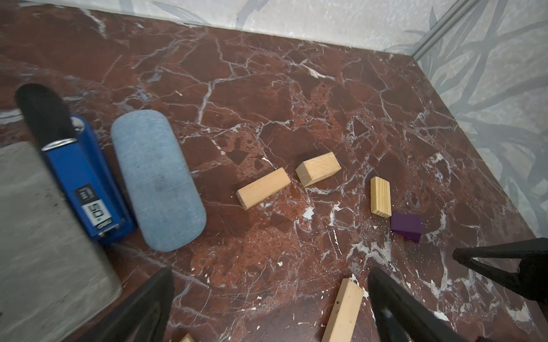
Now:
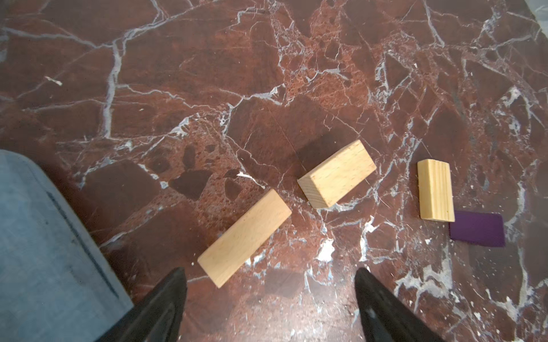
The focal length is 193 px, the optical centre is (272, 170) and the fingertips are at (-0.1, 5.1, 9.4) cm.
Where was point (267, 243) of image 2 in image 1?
[274, 198]
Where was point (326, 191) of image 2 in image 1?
[311, 171]
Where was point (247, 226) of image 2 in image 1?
[266, 181]
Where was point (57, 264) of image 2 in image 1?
[182, 163]
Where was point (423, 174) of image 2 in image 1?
[372, 185]
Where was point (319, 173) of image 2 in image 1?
[308, 162]
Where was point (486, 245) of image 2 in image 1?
[416, 241]
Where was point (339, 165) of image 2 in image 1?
[320, 161]
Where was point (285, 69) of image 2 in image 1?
[294, 112]
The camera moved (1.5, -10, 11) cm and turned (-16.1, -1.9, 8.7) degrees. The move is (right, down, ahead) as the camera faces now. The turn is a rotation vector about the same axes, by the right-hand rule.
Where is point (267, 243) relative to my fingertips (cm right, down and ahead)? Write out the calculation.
In image 1: (274, 198)
Lens distortion: small
With the camera's turn undone = (274, 198) rotated by (16.1, 1.9, -8.7) degrees = (280, 142)
Disparity in y = 142 - 243 = -101 px
Pixels from centre = 142 - 170 = -28 px
Depth = (focal length * move down - pixels from centre * move ahead) / disparity = (193 * (-10) - (-28) * 11) / (-101) = (-1930 - (-308)) / (-101) = -1622 / (-101) = 16.1 cm
Right of the camera ≈ -0.4 cm
Down from the camera ≈ 5.7 cm
Offset = (right, down, depth) - fingertips = (-0.4, 5.7, 16.1) - (-0.1, 5.1, 9.4) = (-0.3, 0.6, 6.7) cm
Is that point where the fingertips would close? no
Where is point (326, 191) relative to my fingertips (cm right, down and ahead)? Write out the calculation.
In image 1: (311, 171)
Lens distortion: small
With the camera's turn undone = (311, 171) rotated by (16.1, 1.9, -8.7) degrees = (315, 109)
Disparity in y = 109 - 191 = -82 px
Pixels from centre = 109 - 170 = -61 px
Depth = (focal length * move down - pixels from centre * move ahead) / disparity = (193 * (-10) - (-61) * 11) / (-82) = (-1930 - (-671)) / (-82) = -1259 / (-82) = 15.4 cm
Right of the camera = (x - centre x) * depth / focal length = (326 - 272) * 15.4 / 193 = 4.3 cm
Down from the camera = (y - centre y) * depth / focal length = (191 - 170) * 15.4 / 193 = 1.7 cm
Offset = (right, down, depth) - fingertips = (4.3, 1.7, 15.4) - (-0.1, 5.1, 9.4) = (4.4, -3.4, 6.0) cm
Is that point where the fingertips would close? no
